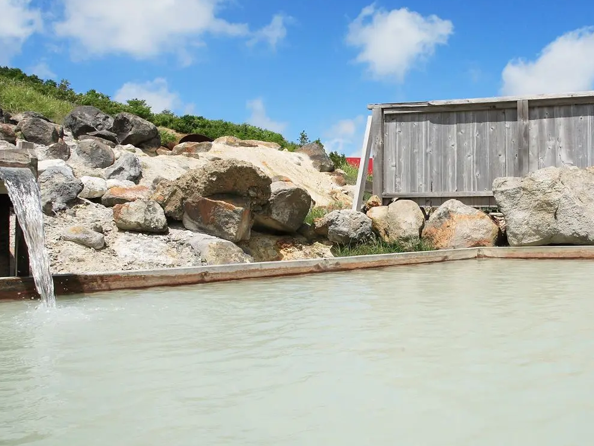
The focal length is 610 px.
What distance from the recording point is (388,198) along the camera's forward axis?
10312 mm

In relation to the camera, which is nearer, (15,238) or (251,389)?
(251,389)

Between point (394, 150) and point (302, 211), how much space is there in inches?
96.3

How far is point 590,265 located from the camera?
6595 mm

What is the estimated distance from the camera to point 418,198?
10.1 metres

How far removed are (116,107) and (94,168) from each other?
6.96 m

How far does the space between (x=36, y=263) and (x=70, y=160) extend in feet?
22.6

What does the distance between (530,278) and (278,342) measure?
11.0 feet

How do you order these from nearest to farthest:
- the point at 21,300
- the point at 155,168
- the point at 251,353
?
the point at 251,353 → the point at 21,300 → the point at 155,168

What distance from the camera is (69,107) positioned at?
16.5m

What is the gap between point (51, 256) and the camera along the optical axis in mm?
7151

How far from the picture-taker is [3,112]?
45.6 feet

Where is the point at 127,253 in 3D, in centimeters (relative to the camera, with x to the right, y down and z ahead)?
(-195, 37, 761)

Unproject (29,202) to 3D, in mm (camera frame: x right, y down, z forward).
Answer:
(-2086, -154, 5273)

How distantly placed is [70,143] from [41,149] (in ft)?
4.11

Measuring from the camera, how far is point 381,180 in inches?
408

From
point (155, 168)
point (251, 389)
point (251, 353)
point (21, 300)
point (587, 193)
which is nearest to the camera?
point (251, 389)

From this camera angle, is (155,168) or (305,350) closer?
(305,350)

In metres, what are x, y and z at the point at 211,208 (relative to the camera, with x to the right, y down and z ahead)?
(-1.04, -0.18, 8.06)

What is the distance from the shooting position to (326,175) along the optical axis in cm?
1558

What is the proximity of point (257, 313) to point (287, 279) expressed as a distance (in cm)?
196

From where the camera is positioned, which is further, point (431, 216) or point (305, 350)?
point (431, 216)

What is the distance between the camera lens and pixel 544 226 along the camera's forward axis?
804 centimetres
